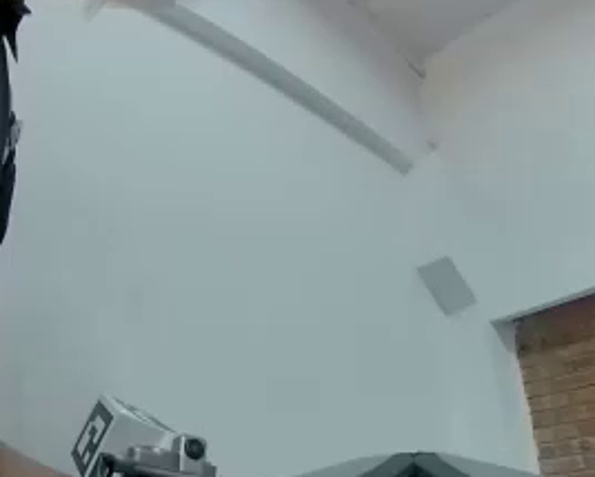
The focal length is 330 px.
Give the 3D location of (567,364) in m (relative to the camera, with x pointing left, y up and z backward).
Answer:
(-0.924, -0.435, -0.855)

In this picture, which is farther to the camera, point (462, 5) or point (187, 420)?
point (462, 5)

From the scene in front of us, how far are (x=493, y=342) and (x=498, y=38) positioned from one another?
5.359 ft

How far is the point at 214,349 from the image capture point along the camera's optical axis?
28.08 inches

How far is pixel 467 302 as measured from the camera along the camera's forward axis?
1106mm

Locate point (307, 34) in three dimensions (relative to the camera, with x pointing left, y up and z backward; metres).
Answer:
(0.003, 0.874, -1.406)

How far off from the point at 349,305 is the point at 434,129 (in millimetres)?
1208

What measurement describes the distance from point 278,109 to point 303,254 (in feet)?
1.76

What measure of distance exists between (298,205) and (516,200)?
32.93 inches

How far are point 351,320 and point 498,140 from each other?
1.05m

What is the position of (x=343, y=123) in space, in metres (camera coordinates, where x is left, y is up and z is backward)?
(-0.161, 0.455, -1.320)

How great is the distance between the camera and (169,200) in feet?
2.72

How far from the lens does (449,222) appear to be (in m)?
1.30

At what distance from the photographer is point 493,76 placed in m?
1.45

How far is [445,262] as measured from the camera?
110.1 cm

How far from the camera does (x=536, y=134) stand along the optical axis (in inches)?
44.74

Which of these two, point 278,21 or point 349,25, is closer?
point 278,21

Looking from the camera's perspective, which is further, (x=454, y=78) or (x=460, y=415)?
(x=454, y=78)

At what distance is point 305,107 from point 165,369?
100.2 centimetres

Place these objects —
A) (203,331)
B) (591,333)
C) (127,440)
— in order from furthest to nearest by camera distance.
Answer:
(591,333), (203,331), (127,440)

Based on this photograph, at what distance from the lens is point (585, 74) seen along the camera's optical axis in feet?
3.33

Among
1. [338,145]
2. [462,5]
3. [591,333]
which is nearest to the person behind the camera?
[591,333]

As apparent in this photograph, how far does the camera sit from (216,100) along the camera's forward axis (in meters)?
1.05
